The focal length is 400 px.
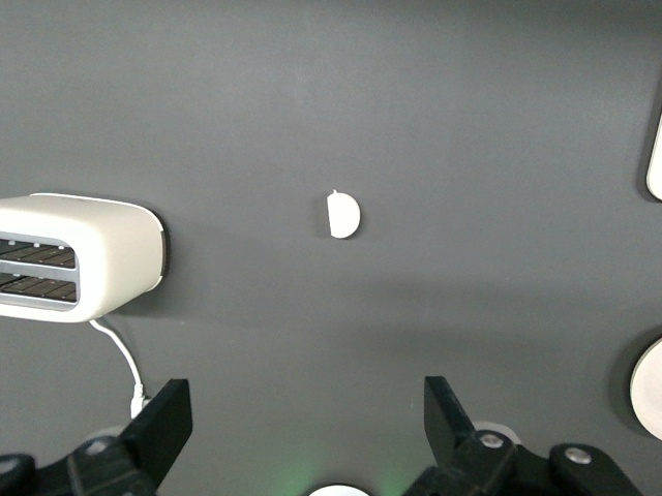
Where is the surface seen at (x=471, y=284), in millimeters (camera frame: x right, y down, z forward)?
(202, 48, 592)

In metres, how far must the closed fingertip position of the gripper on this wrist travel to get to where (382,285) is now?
0.45

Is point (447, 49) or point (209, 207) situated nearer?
point (447, 49)

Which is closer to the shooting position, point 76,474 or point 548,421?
point 76,474

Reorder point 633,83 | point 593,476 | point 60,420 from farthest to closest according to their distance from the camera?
1. point 60,420
2. point 633,83
3. point 593,476

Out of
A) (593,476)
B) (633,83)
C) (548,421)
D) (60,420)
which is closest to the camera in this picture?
(593,476)

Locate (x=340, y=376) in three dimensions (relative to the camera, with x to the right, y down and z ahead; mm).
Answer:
(10, 198, 638)

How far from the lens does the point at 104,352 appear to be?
0.66 meters

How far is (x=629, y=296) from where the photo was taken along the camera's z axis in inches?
22.80

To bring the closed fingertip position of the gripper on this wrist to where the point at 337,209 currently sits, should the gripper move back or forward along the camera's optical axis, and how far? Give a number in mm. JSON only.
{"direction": "forward", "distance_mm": 389}

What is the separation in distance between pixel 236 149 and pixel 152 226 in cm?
16.5

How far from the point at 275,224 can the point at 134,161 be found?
0.747 feet

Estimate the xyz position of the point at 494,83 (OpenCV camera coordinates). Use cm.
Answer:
(21.5, -22.6, 53.2)

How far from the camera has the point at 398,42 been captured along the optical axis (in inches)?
20.86

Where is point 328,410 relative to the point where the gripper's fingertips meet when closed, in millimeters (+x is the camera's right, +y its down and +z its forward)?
(1, 197, 489)

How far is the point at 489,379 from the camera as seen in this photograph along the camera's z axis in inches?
24.46

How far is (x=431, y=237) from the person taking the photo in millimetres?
582

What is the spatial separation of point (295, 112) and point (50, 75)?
359 mm

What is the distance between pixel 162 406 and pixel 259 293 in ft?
1.62

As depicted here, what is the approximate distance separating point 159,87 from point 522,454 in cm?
61.7

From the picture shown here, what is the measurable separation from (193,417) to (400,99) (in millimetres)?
602

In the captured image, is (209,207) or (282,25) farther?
(209,207)

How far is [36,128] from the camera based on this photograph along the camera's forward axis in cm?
58.8

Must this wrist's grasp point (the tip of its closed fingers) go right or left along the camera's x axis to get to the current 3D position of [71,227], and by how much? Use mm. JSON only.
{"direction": "left", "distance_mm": 287}

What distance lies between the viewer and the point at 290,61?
54.4cm

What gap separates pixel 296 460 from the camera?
67.7 cm

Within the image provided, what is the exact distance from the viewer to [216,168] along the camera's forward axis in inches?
22.93
